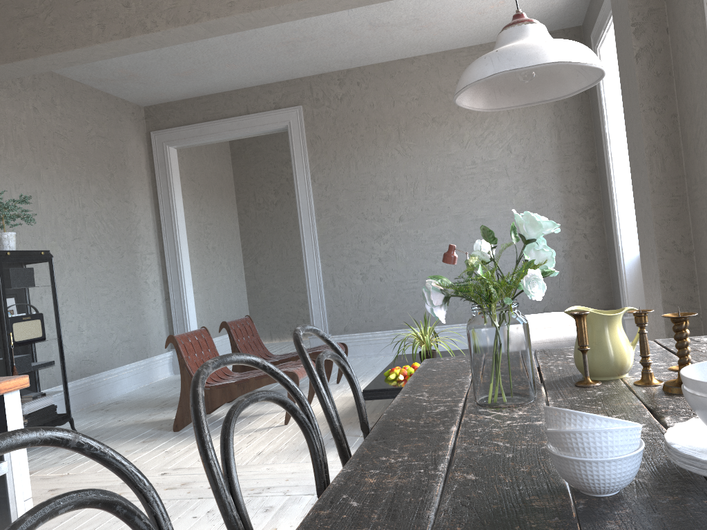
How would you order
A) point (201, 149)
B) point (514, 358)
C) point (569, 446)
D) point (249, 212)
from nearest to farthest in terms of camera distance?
point (569, 446) < point (514, 358) < point (201, 149) < point (249, 212)

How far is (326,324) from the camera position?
7057 mm

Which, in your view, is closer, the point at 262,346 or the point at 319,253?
the point at 262,346

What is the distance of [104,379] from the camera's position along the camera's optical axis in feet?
20.3

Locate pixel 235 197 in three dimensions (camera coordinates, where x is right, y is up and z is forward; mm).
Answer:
(-2318, 1088, 9788)

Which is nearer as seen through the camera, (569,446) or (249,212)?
(569,446)

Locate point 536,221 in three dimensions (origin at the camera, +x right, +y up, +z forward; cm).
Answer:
(33, 9, 129)

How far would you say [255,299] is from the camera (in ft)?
32.1

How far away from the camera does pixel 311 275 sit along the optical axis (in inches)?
279

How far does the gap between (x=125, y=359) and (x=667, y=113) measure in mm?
5710

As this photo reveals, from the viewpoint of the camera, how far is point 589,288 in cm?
649

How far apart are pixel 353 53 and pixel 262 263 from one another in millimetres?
4246

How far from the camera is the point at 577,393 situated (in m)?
1.34

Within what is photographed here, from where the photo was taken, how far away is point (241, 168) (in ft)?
32.0

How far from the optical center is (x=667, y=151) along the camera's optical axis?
3473 millimetres

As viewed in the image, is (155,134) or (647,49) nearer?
(647,49)

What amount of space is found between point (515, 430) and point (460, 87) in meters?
0.83

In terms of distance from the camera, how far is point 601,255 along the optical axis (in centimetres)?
645

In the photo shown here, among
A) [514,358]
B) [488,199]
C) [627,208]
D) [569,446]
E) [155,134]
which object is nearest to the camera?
[569,446]

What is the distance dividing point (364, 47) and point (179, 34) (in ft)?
8.37

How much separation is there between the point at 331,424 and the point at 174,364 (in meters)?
6.48

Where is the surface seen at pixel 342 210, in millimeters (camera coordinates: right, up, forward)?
(-426, 630, 7014)

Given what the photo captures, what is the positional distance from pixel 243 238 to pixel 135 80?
3.63 meters
